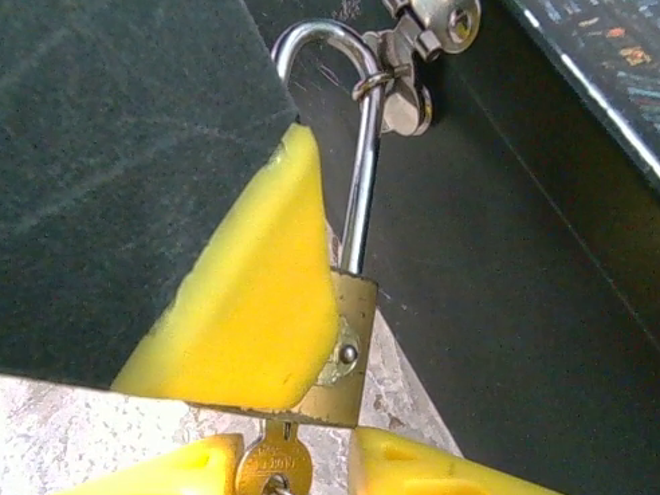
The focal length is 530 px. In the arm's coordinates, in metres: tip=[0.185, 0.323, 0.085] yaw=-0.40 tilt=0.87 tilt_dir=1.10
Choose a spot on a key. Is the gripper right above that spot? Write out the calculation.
Key: at (272, 479)
Going straight down, the gripper lands at: (297, 456)
Gap right in the picture ~ -0.004 m
Gap up in the picture ~ -0.004 m
Picture right, in the arm's axes = (cos(yaw), sin(yaw)) = (cos(-0.40), sin(-0.40)) = (0.921, -0.389)
Picture up, in the arm's axes = (-sin(yaw), cos(yaw)) = (0.389, 0.921)
Move = gap right * picture right + gap up * picture up = -0.004 * (0.921, -0.389) + (-0.004) * (0.389, 0.921) = (-0.005, -0.002) m
New position = tip + move = (0.185, 0.323) + (-0.005, -0.002) = (0.180, 0.321) m
Length of the move = sqrt((-0.005)**2 + (-0.002)**2) = 0.005 m
Lined up (within 0.02 m)? 0.005 < 0.02, so yes
